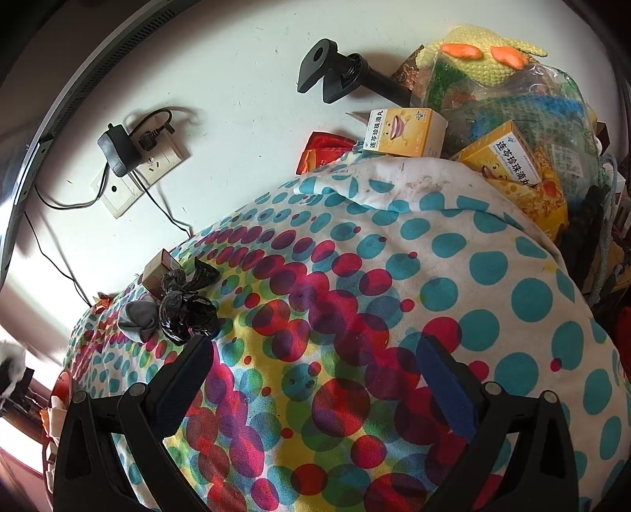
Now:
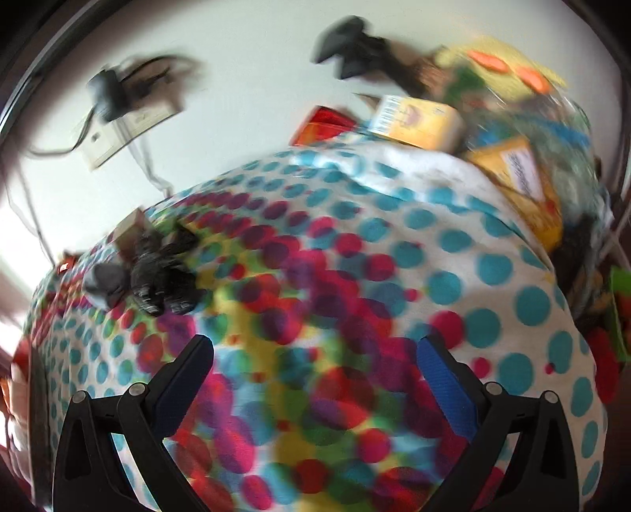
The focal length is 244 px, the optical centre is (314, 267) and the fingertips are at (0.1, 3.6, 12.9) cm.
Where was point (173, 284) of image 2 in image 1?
[196, 315]
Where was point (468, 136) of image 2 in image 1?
[458, 133]
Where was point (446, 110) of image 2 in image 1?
[427, 113]
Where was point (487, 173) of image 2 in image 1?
[477, 168]
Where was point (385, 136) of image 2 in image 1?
[376, 151]
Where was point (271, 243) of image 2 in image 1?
[280, 271]
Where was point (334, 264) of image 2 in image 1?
[335, 284]
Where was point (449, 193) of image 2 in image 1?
[440, 197]
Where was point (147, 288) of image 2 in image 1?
[172, 320]
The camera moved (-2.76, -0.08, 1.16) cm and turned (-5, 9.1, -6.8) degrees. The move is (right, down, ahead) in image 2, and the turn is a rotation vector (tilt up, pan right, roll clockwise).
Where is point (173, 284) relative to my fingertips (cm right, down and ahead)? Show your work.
Same point in image 1: (196, 315)
Lens distortion: too large to triangulate
Estimated depth ≈ 15.0 cm
Right of the camera ≈ -9.9 cm
Down from the camera ≈ 1.2 cm
From the fingertips = (right, down, depth) - fingertips = (-9.9, 1.2, 15.0) - (0.1, 3.6, 12.9) = (-10.0, -2.4, 2.1) cm
Is that point where the fingertips would close? no
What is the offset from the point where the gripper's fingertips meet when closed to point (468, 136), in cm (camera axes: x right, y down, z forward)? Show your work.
Same point in image 1: (458, 133)
Lens distortion: too large to triangulate
Estimated depth ≈ 19.5 cm
Right of the camera ≈ 16.7 cm
Down from the camera ≈ -14.2 cm
From the fingertips = (right, down, depth) - fingertips = (16.7, -14.2, 19.5) - (0.1, 3.6, 12.9) = (16.6, -17.8, 6.6) cm
Is that point where the fingertips would close? no
